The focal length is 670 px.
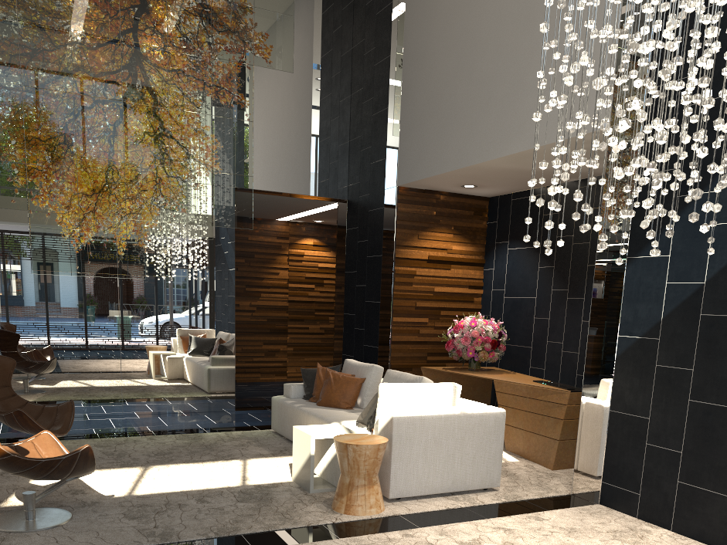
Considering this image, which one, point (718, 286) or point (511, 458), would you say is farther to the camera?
point (511, 458)

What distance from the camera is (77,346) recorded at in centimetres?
780

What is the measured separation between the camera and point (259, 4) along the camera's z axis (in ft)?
26.1

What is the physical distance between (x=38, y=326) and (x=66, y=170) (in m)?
1.86

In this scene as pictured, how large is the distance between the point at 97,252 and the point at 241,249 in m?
4.66

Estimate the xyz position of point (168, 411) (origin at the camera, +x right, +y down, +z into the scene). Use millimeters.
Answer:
(-2454, 1717, 8221)

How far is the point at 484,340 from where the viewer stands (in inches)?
293

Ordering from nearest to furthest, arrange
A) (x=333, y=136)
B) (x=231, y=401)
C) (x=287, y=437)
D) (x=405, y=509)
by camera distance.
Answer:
(x=405, y=509), (x=287, y=437), (x=231, y=401), (x=333, y=136)

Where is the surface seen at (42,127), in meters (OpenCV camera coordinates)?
(-3.10, -1.35, 6.95)

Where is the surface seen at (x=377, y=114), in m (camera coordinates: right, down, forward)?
(0.17, -1.84, 8.72)

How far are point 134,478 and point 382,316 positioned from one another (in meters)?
3.93

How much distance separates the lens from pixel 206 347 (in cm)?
847

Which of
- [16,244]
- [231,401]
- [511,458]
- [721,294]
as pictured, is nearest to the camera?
[721,294]

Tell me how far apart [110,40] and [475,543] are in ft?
19.8

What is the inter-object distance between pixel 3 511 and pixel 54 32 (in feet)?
15.6

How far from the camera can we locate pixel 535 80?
6099 mm

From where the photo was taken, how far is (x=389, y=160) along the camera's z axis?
27.5ft

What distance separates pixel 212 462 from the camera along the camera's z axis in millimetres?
5741

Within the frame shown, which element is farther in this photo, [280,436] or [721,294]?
[280,436]

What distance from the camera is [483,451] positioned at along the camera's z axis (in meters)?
5.08

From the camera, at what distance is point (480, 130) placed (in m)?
6.75

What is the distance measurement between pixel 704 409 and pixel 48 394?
6.81 meters

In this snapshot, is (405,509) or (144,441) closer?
(405,509)
